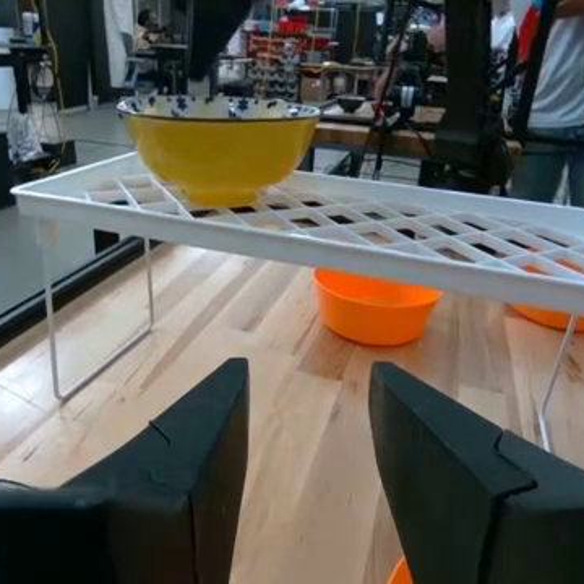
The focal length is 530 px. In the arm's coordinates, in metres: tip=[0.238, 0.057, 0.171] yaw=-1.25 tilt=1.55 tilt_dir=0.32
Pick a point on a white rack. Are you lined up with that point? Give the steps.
White rack: pixel (565, 258)
Spot straight below the gripper: below the image
Error right in the image ~ 0.145 m
Error up in the image ~ 0.171 m
Image right, in the arm's axes = (cos(yaw), sin(yaw)) = (cos(-1.25), sin(-1.25)) = (0.315, -0.949)
Image up, in the arm's axes = (-sin(yaw), cos(yaw)) = (0.949, 0.315)
Move = error right * image right + error up * image up = 0.145 * (0.315, -0.949) + 0.171 * (0.949, 0.315) = (0.208, -0.084) m
New position = tip + move = (0.238, 0.057) + (0.208, -0.084) = (0.446, -0.027) m
Distance to move = sqrt(0.208**2 + (-0.084)**2) = 0.224 m
Lined up (within 0.02 m)? 0.224 >= 0.02, so no
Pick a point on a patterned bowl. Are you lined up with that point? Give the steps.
Patterned bowl: pixel (223, 145)
Spot straight below the gripper: below the image
Error right in the image ~ -0.038 m
Error up in the image ~ 0.192 m
Image right, in the arm's axes = (cos(yaw), sin(yaw)) = (cos(-1.25), sin(-1.25)) = (0.315, -0.949)
Image up, in the arm's axes = (-sin(yaw), cos(yaw)) = (0.949, 0.315)
Move = error right * image right + error up * image up = -0.038 * (0.315, -0.949) + 0.192 * (0.949, 0.315) = (0.170, 0.097) m
New position = tip + move = (0.238, 0.057) + (0.170, 0.097) = (0.408, 0.154) m
Distance to move = sqrt(0.170**2 + 0.097**2) = 0.196 m
Lined up (within 0.02 m)? 0.196 >= 0.02, so no
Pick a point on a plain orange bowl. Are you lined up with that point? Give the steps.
Plain orange bowl: pixel (373, 309)
Spot straight below the gripper: below the image
Error right in the image ~ 0.079 m
Error up in the image ~ 0.312 m
Image right, in the arm's axes = (cos(yaw), sin(yaw)) = (cos(-1.25), sin(-1.25)) = (0.315, -0.949)
Image up, in the arm's axes = (-sin(yaw), cos(yaw)) = (0.949, 0.315)
Move = error right * image right + error up * image up = 0.079 * (0.315, -0.949) + 0.312 * (0.949, 0.315) = (0.321, 0.023) m
New position = tip + move = (0.238, 0.057) + (0.321, 0.023) = (0.559, 0.080) m
Distance to move = sqrt(0.321**2 + 0.023**2) = 0.322 m
Lined up (within 0.02 m)? 0.322 >= 0.02, so no
